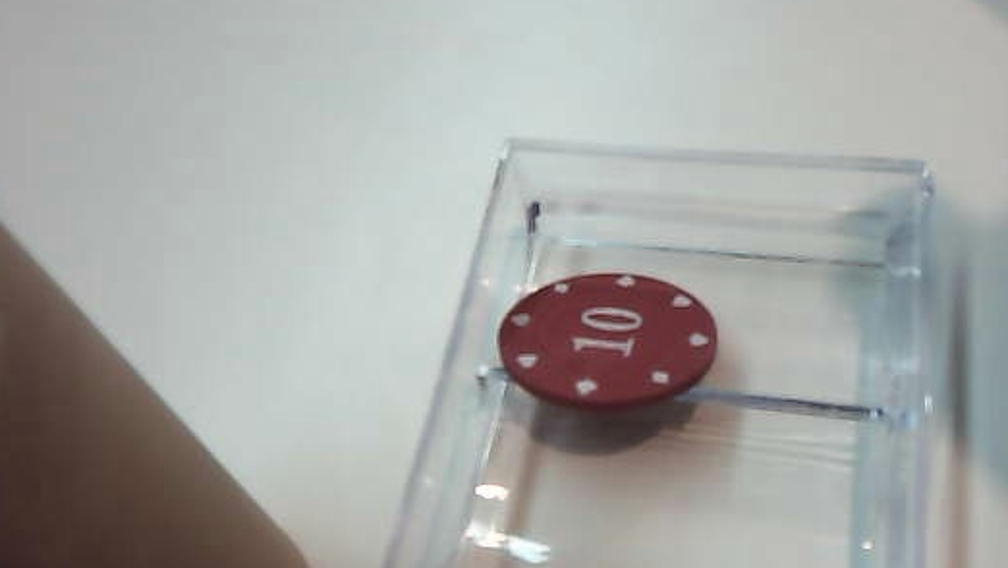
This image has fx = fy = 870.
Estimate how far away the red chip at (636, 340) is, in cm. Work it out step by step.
Actual span ≈ 3.7 cm
Endpoints: (499, 340), (715, 340)
Span in pixels = 715 − 499 = 216 px
Distance = focal length × actual span / span in pixels = 870 × 3.7 / 216 = 14.9 cm
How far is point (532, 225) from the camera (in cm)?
18.2
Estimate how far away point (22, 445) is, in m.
0.070
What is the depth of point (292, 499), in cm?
16.0
